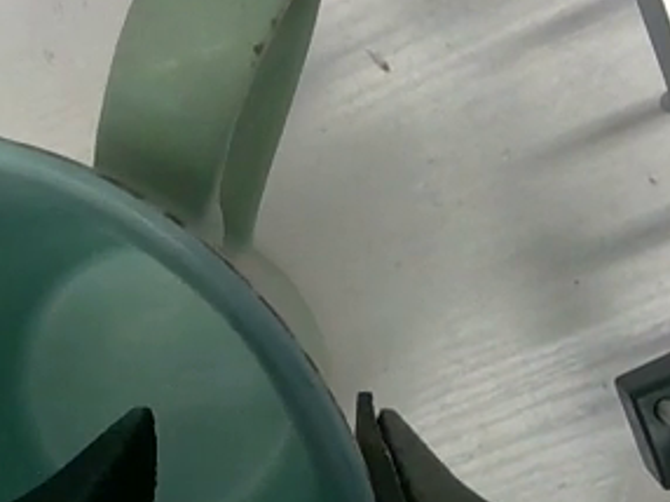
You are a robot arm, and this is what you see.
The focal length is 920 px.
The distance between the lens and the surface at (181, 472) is 0.195m.
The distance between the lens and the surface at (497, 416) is 0.210m.
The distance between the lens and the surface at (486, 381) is 0.209m.
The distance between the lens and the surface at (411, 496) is 0.101m.
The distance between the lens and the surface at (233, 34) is 0.105m.
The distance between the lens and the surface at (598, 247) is 0.205m.
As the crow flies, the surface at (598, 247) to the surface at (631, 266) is 0.008m.
